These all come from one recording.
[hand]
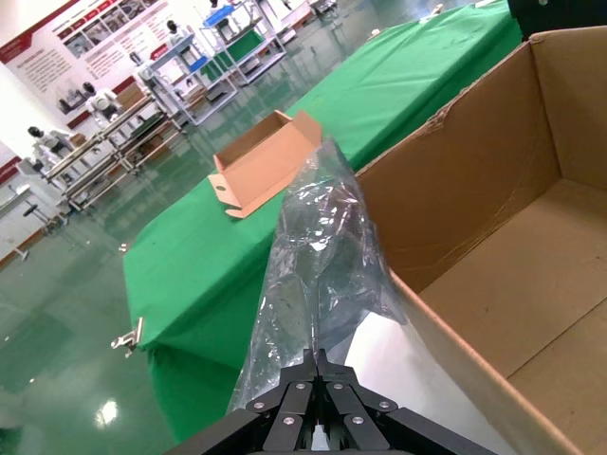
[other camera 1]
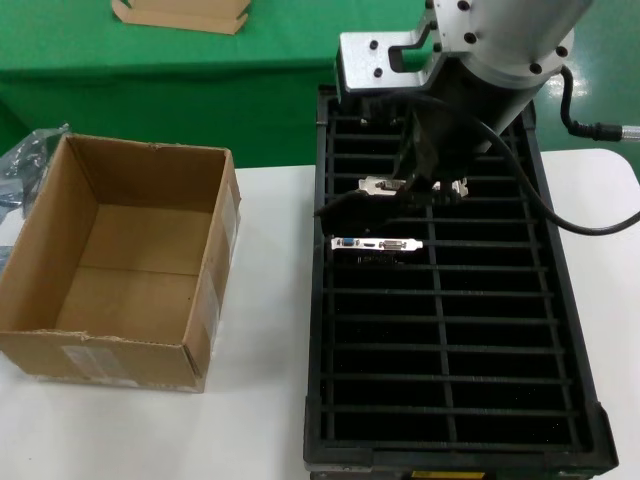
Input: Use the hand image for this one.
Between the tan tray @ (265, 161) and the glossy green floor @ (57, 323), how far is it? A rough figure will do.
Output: 342 cm.
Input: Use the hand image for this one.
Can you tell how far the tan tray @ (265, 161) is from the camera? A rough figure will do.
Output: 95 cm.
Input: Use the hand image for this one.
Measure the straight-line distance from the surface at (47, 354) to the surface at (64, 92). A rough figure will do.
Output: 590 cm.
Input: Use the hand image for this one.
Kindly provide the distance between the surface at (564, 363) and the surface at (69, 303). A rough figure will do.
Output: 419 cm.
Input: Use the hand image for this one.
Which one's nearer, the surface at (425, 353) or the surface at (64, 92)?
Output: The surface at (425, 353).
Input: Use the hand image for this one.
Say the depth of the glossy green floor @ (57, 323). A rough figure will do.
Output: 338 cm.
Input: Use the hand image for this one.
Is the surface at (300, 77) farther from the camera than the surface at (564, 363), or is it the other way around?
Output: The surface at (300, 77).
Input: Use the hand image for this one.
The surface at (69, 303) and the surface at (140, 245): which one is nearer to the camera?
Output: The surface at (140, 245).
